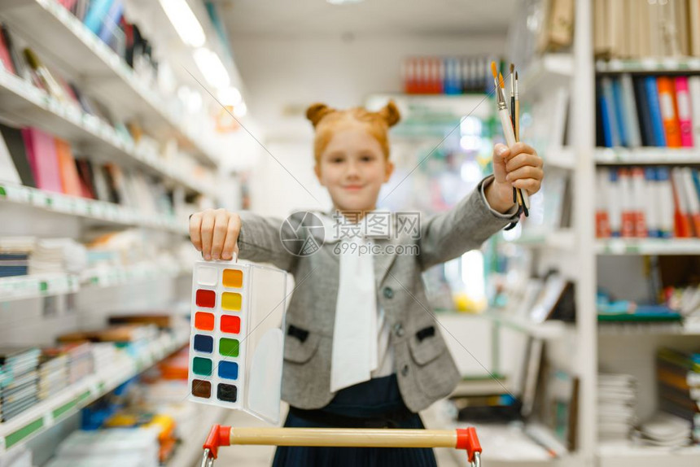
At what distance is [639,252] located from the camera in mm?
1955

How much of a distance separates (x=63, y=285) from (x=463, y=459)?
5.58 ft

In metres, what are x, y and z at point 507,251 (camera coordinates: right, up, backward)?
(1.43, -0.17, -4.30)

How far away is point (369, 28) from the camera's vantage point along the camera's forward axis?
4.18m

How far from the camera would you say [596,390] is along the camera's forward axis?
1.97 meters

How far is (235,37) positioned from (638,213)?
3039 millimetres

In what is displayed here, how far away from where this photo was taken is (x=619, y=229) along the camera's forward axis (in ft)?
6.59

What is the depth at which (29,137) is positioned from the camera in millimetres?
1417

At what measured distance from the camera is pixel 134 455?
1583 millimetres

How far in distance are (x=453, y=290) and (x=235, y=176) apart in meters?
2.52

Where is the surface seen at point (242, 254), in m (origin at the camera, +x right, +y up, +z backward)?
(-0.19, -0.04, -0.85)

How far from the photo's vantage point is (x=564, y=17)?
198 centimetres

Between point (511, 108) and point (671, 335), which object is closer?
point (511, 108)

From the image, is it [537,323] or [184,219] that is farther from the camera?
[184,219]

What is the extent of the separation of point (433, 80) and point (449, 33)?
563mm

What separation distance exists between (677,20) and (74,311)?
2797 millimetres

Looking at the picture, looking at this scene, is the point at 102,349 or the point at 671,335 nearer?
the point at 102,349

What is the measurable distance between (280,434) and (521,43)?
2.31m

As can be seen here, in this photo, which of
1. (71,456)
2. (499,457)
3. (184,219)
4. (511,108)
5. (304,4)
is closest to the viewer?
(511,108)

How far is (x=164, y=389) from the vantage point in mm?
2215

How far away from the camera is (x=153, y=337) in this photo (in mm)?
2047

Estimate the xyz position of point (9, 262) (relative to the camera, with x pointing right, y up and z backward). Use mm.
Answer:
(-816, -69, -1136)

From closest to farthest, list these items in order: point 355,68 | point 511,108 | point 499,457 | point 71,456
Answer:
point 511,108, point 71,456, point 499,457, point 355,68
